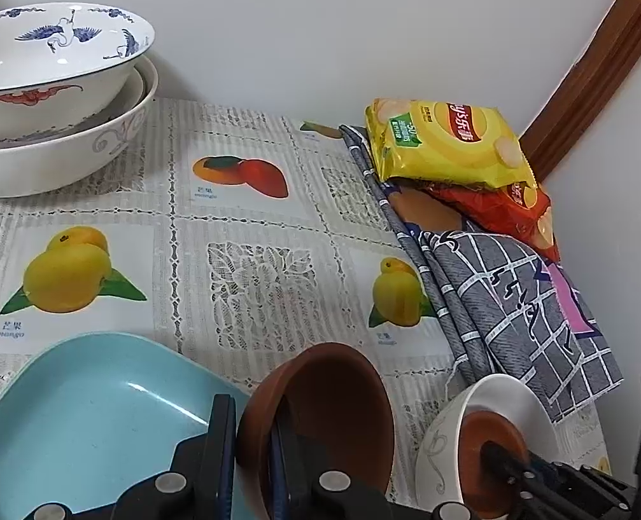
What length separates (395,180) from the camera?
1.365 feet

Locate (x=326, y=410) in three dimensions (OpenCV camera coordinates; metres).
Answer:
(0.004, 0.057, 0.141)

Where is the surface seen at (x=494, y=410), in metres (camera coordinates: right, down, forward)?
(0.123, 0.096, 0.234)

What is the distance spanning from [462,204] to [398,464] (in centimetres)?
29.8

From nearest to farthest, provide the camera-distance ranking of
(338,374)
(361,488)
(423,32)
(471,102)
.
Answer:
(361,488) < (338,374) < (423,32) < (471,102)

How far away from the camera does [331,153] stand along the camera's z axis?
0.41 meters

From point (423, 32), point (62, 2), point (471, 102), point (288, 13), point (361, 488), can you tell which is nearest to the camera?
point (361, 488)

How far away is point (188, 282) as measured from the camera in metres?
0.23

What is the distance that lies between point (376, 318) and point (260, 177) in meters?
0.15

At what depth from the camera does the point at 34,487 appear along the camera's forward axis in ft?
0.38

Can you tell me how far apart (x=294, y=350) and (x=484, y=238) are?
0.22 metres

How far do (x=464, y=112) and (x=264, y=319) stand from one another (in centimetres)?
31.6

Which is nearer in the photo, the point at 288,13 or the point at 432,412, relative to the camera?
the point at 432,412

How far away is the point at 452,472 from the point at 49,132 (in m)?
0.30

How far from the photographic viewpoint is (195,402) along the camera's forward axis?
0.539ft

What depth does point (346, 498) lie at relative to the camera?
0.225ft

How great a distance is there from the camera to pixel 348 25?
371mm

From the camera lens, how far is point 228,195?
297mm

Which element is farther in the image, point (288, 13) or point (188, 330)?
point (288, 13)

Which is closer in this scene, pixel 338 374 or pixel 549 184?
pixel 338 374

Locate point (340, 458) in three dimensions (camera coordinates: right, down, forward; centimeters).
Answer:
(1.0, 7.5, 13.7)

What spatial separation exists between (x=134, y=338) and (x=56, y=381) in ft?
0.15

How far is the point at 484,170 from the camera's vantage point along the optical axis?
1.226 ft
